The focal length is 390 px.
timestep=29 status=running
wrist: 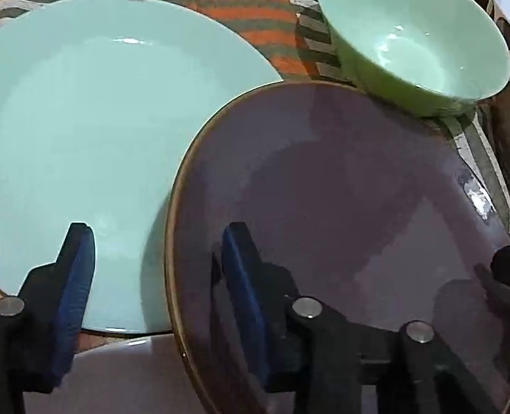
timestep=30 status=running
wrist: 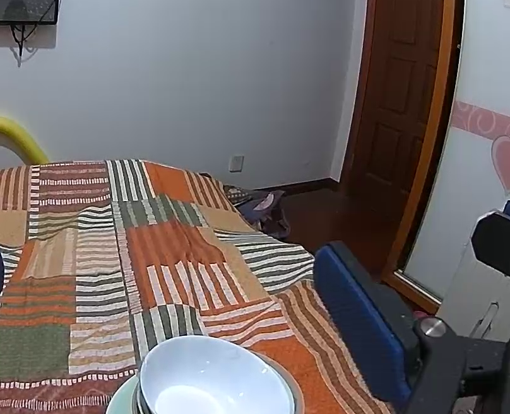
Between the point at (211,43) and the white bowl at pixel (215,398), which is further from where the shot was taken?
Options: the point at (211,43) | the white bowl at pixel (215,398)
the point at (211,43)
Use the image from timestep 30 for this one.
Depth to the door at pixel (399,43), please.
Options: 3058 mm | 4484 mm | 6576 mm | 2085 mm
2085 mm
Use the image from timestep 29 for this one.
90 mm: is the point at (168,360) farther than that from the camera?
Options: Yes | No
Yes
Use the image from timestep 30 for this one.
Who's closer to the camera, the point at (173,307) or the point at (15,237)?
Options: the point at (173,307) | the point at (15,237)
the point at (173,307)
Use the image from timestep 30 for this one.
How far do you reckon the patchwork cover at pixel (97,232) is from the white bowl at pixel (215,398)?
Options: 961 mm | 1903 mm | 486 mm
486 mm
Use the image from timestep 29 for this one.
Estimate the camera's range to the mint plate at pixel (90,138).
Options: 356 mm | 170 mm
170 mm
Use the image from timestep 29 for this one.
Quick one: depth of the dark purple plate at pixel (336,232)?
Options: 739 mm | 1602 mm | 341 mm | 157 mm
157 mm
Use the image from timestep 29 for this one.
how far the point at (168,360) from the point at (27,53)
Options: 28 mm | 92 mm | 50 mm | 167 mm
167 mm
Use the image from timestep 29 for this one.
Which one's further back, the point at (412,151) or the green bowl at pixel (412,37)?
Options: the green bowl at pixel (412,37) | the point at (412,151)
the green bowl at pixel (412,37)
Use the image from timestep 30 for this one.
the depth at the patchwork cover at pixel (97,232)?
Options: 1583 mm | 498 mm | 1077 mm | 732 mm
732 mm
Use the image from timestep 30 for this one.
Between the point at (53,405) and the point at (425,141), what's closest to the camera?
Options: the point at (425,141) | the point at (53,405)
the point at (53,405)
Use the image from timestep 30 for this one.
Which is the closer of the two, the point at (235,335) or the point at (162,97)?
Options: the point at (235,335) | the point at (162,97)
the point at (235,335)
